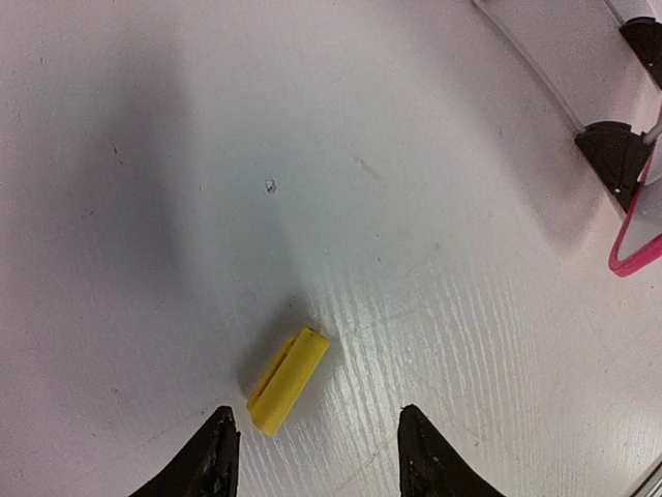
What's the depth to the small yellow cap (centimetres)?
11.9 centimetres.
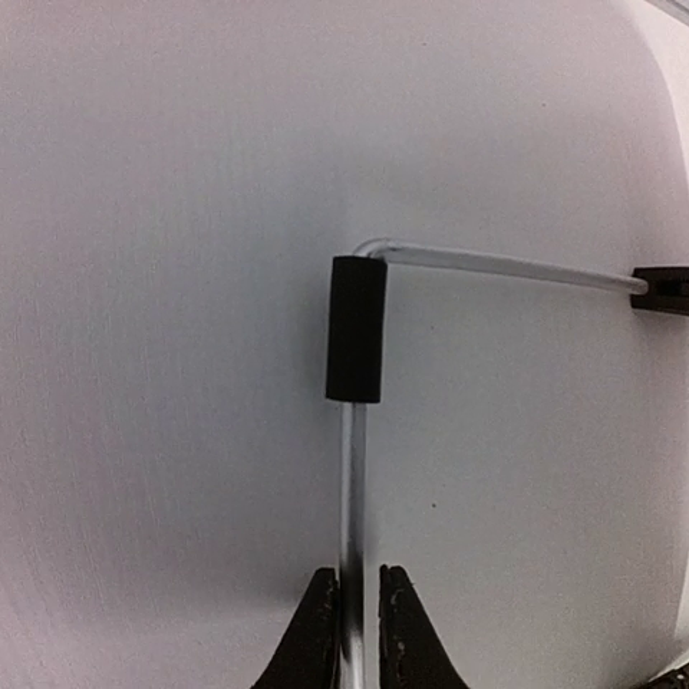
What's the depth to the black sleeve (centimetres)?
9.2 centimetres.
